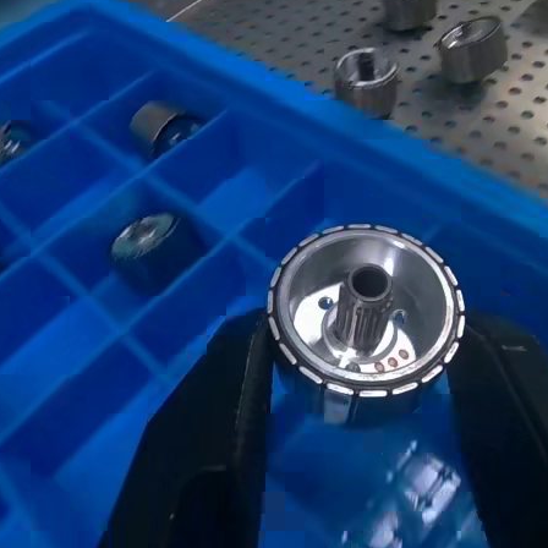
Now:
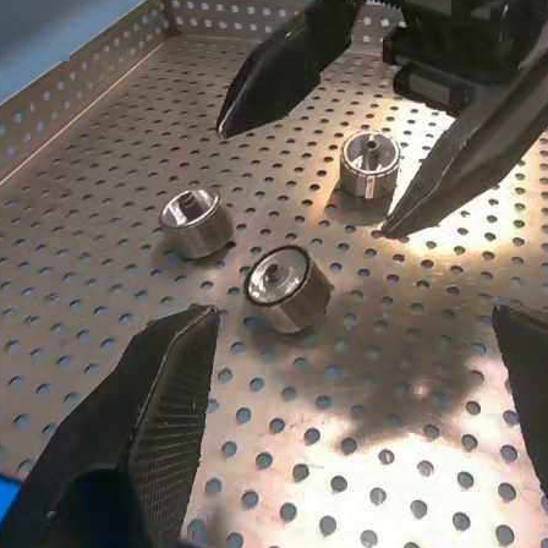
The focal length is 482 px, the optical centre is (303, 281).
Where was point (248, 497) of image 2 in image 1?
hidden
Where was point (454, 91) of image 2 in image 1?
out of view
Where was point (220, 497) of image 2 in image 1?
hidden
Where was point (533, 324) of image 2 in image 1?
on the gripper
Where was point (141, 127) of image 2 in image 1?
out of view
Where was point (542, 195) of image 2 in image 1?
out of view
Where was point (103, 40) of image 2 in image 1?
out of view
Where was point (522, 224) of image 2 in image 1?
out of view
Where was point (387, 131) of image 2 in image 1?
out of view
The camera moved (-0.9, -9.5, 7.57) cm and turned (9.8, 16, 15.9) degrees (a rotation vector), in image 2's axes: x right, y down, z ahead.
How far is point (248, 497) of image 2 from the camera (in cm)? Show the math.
Match in image 1: hidden, so can't triangulate
Depth by eye: about 17.5 cm
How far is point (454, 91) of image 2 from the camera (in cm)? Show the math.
Match in image 1: out of view, so can't triangulate
Depth by eye: about 17.8 cm
